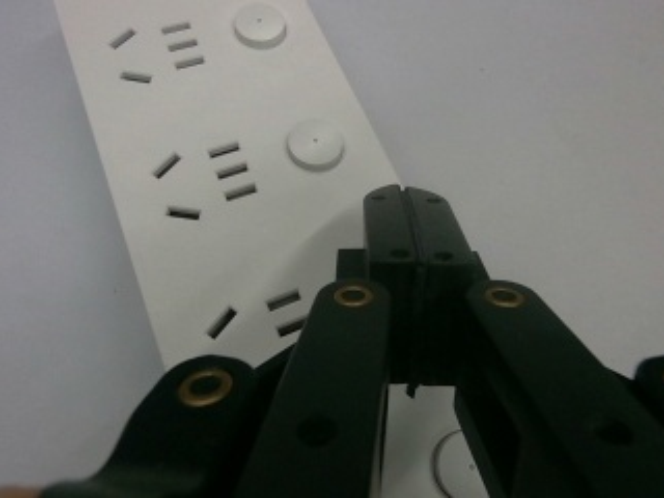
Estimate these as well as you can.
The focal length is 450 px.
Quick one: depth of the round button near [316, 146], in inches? Looks like 4.6 in.
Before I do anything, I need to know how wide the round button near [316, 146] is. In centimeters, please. That'd be about 1.5 cm.
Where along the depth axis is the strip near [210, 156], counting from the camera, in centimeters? The camera is 11.4 cm from the strip near [210, 156].
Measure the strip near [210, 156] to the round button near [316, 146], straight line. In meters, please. I'd say 0.027 m.
